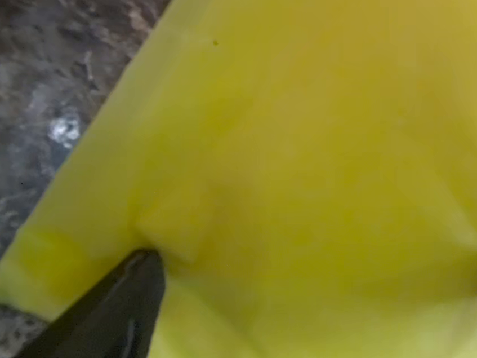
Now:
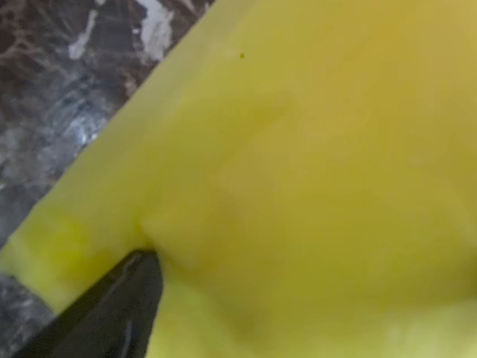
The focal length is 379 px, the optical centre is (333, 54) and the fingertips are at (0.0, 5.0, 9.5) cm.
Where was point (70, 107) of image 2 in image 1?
[69, 40]
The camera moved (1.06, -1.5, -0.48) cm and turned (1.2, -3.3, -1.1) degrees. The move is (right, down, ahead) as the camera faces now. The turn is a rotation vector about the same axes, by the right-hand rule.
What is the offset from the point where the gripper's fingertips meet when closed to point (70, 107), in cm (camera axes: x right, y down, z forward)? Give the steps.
Same point in image 1: (69, 40)
Lens distortion: small
Without the rotation = (69, 40) rotated by (-1.2, 3.3, 1.1) degrees = (101, 44)
Disparity in y = 44 - 107 = -63 px
Pixels from centre = 44 - 54 = -10 px
Depth = (focal length · move down - pixels from centre · move ahead) / disparity = (379 · (-1.5) - (-10) · (-0.48)) / (-63) = (-568.5 - 4.8) / (-63) = -573.3 / (-63) = 9.1 cm
Right of the camera = (x - centre x) · depth / focal length = (70 - 333) · 9.1 / 379 = -6.3 cm
Down from the camera = (y - centre y) · depth / focal length = (107 - 54) · 9.1 / 379 = 1.3 cm
From the fingertips = (right, down, depth) - fingertips = (-6.3, 1.3, 9.1) - (0.0, 5.0, 9.5) = (-6.3, -3.7, -0.4) cm
Would the fingertips close on that exact spot? no
